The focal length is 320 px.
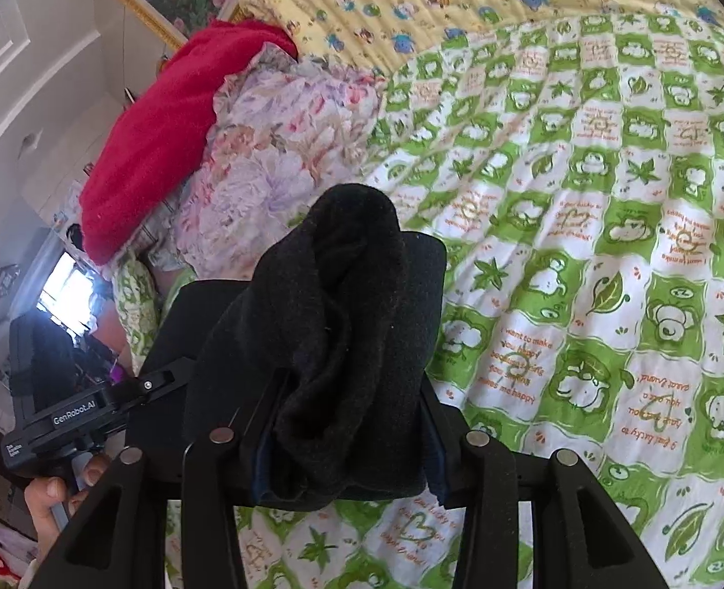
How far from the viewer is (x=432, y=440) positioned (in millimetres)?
83

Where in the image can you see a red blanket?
[157,132]

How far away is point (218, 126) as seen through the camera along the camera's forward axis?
40.2 cm

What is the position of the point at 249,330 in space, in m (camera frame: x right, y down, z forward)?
(-0.045, 0.014, 0.121)

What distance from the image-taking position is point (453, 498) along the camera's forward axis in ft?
0.22

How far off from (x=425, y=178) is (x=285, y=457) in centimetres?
25.5

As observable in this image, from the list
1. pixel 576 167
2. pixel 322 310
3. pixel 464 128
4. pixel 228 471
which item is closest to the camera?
pixel 228 471

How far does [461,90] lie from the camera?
287 mm

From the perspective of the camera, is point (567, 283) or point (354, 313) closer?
point (354, 313)

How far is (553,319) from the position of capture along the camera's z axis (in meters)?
0.14

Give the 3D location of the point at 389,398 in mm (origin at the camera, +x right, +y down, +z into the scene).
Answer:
(9, 33, 98)

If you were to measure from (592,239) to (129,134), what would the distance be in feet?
2.01

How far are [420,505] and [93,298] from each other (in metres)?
2.77

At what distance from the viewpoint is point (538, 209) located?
7.09 inches

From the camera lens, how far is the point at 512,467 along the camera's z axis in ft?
0.21

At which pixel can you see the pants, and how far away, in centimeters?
(352, 317), 10.1 centimeters

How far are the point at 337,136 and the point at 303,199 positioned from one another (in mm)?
100

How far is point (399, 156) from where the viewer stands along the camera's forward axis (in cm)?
31.2

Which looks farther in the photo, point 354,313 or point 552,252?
point 552,252
